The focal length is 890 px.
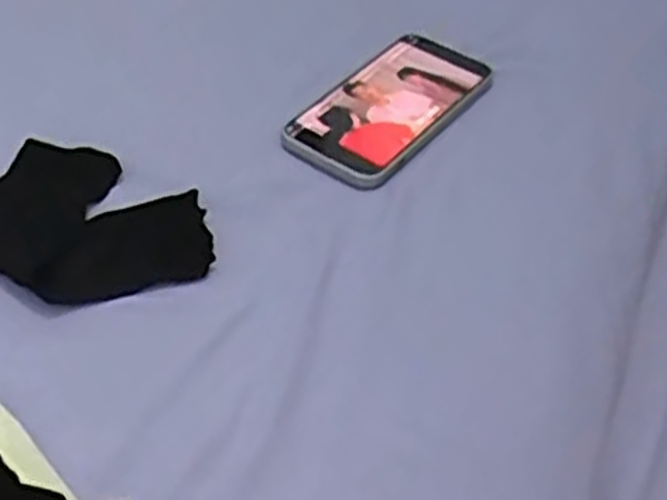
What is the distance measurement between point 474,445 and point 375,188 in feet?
0.580

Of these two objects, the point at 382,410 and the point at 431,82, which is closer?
the point at 382,410

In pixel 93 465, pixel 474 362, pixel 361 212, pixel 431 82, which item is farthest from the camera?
pixel 431 82

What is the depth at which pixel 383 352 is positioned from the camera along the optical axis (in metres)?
0.462

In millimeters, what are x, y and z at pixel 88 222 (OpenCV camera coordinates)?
(-143, -16, 520)

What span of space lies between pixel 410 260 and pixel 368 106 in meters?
0.147

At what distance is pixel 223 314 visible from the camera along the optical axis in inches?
18.73

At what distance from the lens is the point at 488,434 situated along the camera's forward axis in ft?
1.524

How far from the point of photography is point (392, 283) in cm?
49.4

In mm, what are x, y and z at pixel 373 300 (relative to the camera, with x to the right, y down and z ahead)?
(22, 27, 485)

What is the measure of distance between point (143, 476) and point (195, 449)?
2.6 centimetres

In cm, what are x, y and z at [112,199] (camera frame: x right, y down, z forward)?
(-13.3, -3.0, 53.5)

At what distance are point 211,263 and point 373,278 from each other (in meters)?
0.092

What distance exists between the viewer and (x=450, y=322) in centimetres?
48.3

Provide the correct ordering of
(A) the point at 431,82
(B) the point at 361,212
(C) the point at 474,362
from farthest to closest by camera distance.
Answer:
(A) the point at 431,82 → (B) the point at 361,212 → (C) the point at 474,362

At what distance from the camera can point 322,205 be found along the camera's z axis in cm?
54.1

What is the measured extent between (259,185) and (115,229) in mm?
94

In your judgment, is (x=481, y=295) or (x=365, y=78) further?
(x=365, y=78)

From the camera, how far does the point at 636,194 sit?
582mm

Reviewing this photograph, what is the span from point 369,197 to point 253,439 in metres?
0.190

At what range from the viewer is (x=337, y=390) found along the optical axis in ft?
1.438

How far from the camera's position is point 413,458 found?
430 millimetres

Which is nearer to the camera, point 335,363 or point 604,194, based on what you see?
point 335,363
